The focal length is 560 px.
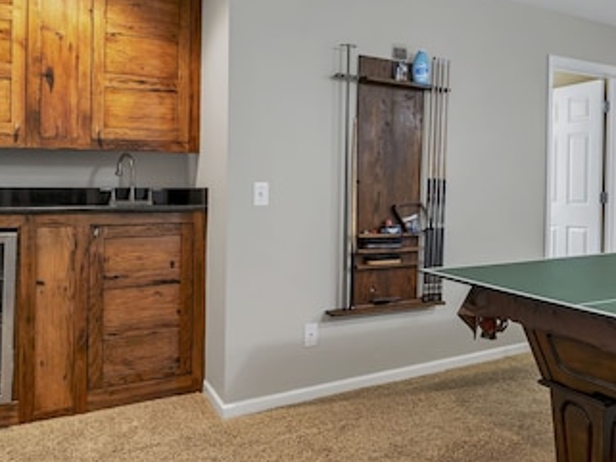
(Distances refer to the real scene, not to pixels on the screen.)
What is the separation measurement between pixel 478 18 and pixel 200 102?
1.80 meters

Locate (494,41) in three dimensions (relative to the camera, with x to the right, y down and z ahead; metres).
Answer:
(1.21, -1.24, 3.42)

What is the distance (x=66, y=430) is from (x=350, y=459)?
1354mm

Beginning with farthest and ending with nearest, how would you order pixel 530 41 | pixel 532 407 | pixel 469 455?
pixel 530 41 → pixel 532 407 → pixel 469 455

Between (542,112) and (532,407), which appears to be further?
(542,112)

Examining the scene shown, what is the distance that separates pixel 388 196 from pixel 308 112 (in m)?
0.66

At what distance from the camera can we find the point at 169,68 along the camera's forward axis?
127 inches

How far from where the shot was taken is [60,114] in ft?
9.97

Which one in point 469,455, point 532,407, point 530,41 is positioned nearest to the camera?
point 469,455

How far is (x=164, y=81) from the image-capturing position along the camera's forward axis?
3.23 m

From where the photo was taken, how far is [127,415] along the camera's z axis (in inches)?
120

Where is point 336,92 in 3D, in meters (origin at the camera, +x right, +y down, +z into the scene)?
(0.16, -0.76, 3.00)

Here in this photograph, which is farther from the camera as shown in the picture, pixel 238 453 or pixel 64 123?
pixel 64 123

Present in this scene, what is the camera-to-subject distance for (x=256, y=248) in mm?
2915

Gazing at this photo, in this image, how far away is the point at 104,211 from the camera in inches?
119

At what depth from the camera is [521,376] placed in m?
3.27

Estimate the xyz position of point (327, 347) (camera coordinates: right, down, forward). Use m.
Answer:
(0.12, 0.61, 3.12)

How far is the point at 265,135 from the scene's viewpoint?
113 inches

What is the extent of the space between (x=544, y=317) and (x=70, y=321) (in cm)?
233

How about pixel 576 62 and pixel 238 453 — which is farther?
pixel 576 62

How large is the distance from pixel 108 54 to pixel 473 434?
8.66 ft

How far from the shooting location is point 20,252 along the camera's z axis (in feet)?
9.53

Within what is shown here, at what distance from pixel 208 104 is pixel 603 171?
9.72 feet
